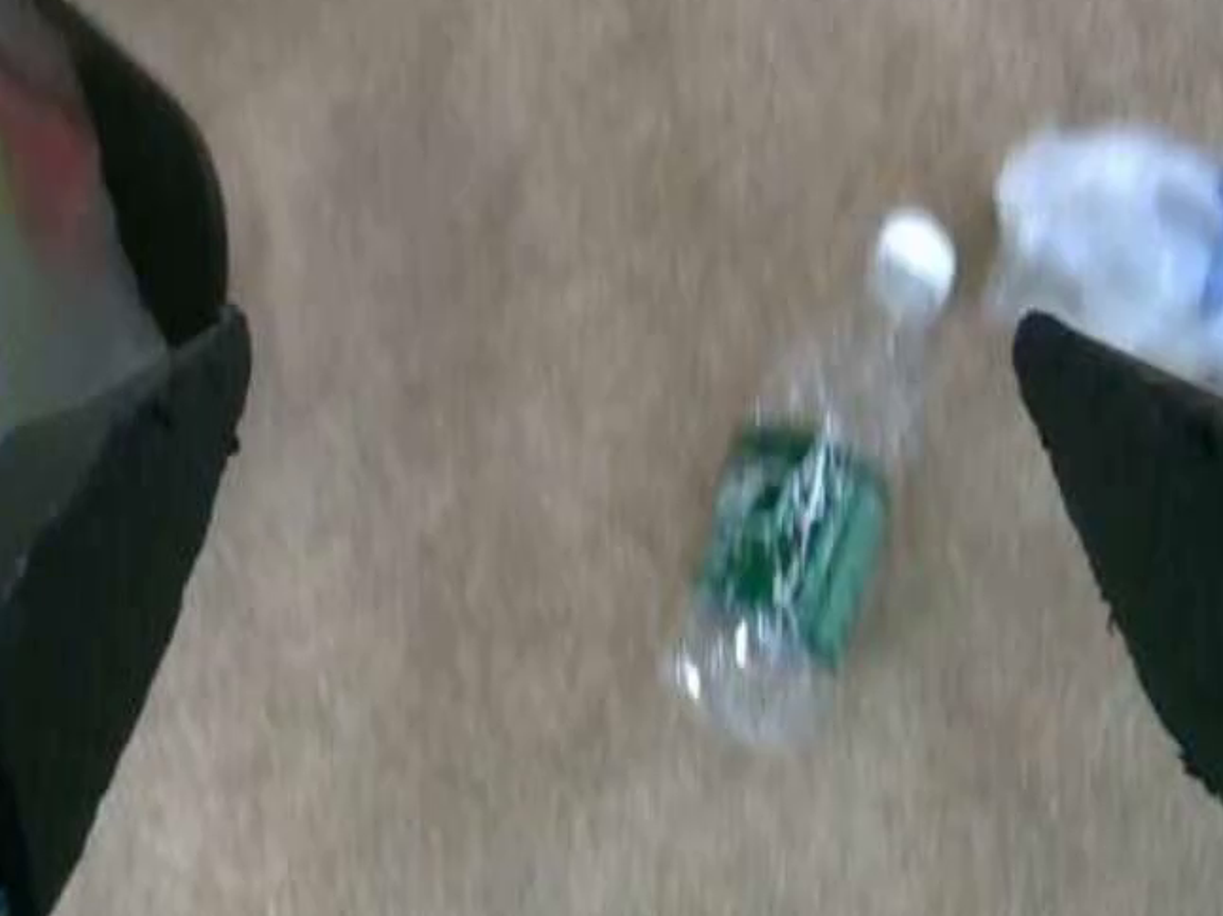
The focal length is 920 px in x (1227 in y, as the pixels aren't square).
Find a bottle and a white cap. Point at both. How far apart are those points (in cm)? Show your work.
Bottle: pixel (797, 546), depth ≈ 32.4 cm
White cap: pixel (917, 258), depth ≈ 38.8 cm
Difference in the image plane ≈ 10.6 cm
Depth difference = 38.8 - 32.4 = 6.4 cm
Total distance = sqrt(difference in the image plane^2 + depth difference^2) = sqrt(10.6^2 + 6.4^2) = 12.4 cm
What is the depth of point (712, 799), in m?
0.360
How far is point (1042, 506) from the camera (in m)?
0.346
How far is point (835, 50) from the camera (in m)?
0.453
